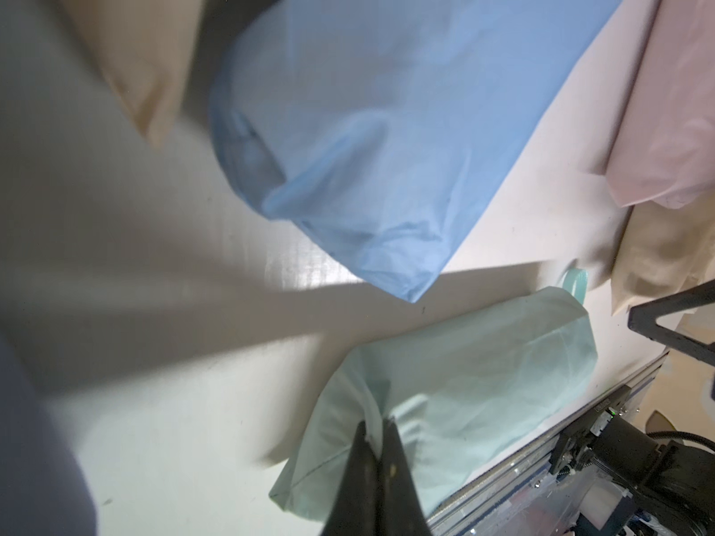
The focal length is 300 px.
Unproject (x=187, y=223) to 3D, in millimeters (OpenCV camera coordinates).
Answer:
(-46, -11, 84)

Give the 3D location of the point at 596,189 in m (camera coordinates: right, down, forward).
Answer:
(0.154, -0.047, 0.181)

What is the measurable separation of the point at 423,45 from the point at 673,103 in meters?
0.159

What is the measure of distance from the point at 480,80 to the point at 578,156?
0.142 metres

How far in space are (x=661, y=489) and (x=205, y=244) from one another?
0.521 meters

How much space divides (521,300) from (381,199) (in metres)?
0.142

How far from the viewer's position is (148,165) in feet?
0.246

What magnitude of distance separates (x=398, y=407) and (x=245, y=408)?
5.8cm

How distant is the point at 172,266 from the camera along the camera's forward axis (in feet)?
0.283

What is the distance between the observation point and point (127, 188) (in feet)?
0.246

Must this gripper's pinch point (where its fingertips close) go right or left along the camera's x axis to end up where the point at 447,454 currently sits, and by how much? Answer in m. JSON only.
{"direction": "right", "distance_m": 0.027}

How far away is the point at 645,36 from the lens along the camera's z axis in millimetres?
147

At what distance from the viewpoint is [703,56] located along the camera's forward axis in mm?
120

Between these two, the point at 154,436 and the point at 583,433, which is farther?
the point at 583,433

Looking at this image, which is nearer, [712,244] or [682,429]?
[712,244]

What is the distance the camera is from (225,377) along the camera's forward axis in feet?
0.353

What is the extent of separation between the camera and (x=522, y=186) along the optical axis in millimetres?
143

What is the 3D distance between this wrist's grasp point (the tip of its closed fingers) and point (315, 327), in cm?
4.3

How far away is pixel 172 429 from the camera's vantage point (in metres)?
0.105

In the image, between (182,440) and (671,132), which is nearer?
(182,440)

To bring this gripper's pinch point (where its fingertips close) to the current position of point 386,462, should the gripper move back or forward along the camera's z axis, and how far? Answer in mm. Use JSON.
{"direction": "back", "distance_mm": 21}

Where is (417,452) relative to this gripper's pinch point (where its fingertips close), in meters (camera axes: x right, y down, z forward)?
(0.015, 0.010, 0.008)

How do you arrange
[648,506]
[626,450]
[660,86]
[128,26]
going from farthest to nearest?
[626,450] → [648,506] → [660,86] → [128,26]

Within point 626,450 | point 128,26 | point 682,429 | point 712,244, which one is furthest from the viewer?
point 682,429

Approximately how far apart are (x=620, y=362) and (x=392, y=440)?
0.461 m

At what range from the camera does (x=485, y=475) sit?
0.278m

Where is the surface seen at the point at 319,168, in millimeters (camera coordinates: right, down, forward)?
(-6, -16, 53)
